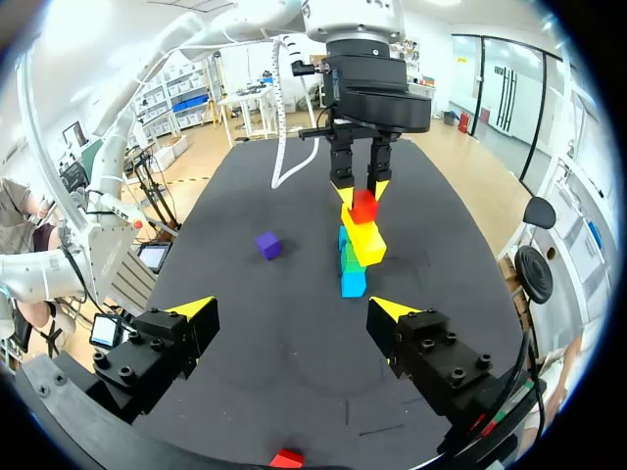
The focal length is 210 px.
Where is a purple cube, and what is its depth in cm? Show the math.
Location: (268, 244)
Edge pixels: (264, 234), (275, 256)
Apparent size = √((275 − 264)² + (256 − 234)²) = 25 px
Physical size ≈ 4.2 cm
Depth = focal length × physical size / apparent size = 210 × 4.2 / 25 = 35.3 cm
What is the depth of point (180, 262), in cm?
34.9
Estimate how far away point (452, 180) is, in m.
1.742
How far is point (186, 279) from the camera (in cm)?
32.2
